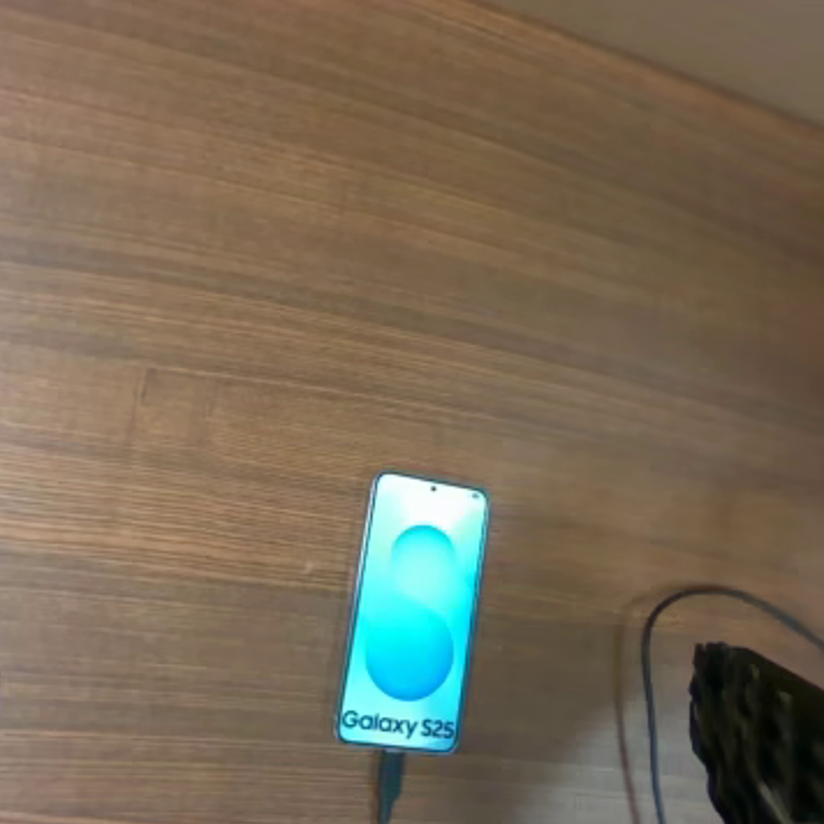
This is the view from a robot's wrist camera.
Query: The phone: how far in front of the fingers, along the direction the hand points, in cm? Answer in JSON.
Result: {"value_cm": 25.3}
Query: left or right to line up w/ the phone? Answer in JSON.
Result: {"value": "right"}
